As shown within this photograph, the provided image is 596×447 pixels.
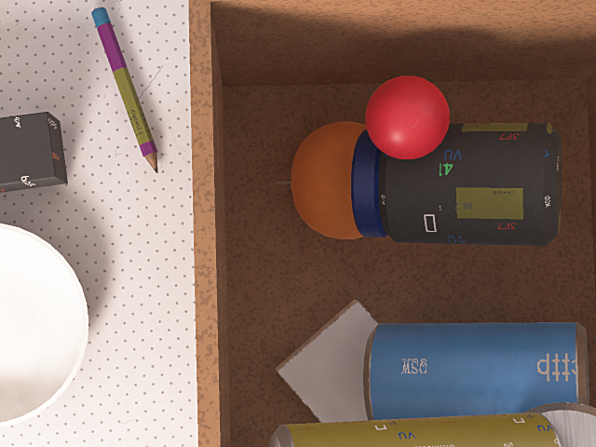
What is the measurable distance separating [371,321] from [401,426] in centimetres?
17.7

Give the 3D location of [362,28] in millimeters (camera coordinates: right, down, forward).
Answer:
(33, -99, 534)

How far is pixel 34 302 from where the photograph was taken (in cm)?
67.5

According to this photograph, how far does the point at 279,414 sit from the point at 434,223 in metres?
0.194

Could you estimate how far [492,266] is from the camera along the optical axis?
691 millimetres

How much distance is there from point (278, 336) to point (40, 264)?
16.0cm

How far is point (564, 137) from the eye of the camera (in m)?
0.697

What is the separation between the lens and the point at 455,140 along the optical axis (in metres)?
0.553

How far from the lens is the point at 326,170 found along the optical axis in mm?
618

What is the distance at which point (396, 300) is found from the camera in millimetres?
687

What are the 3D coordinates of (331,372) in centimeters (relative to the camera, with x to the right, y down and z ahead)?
(2.1, 9.3, 65.7)

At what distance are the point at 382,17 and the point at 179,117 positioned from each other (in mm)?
216

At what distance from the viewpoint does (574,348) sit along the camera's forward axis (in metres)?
0.571

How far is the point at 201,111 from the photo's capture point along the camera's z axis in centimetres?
46.9

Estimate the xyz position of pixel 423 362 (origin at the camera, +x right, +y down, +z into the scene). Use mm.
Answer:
(70, 78, 590)

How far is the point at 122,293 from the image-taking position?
68.2 centimetres

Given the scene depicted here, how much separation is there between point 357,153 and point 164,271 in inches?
7.12
